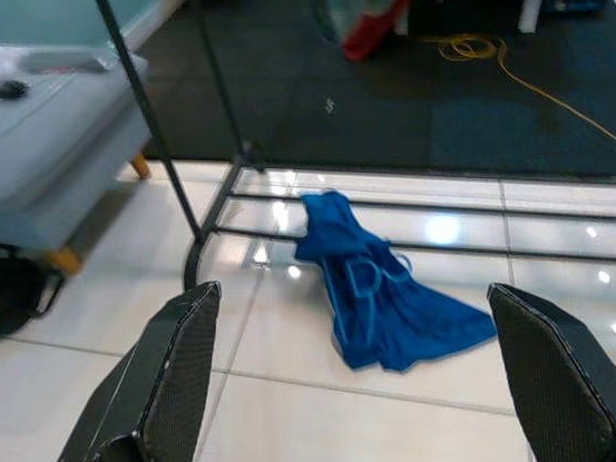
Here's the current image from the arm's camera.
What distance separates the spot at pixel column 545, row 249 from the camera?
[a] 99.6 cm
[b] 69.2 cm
a

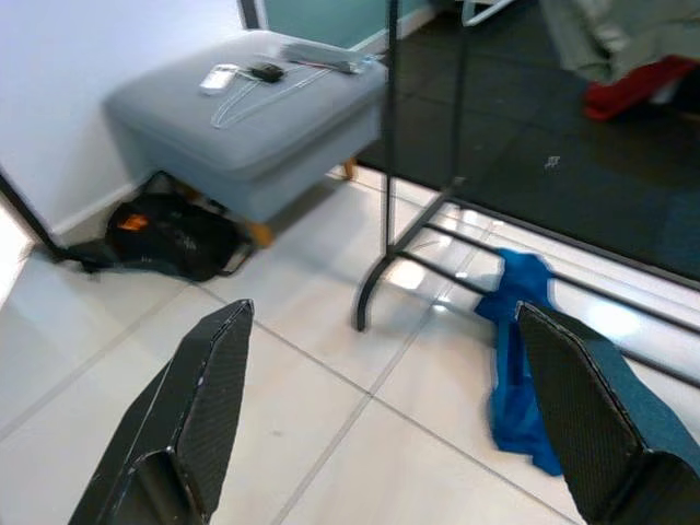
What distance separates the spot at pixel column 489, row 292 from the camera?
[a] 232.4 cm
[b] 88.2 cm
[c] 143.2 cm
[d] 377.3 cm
b

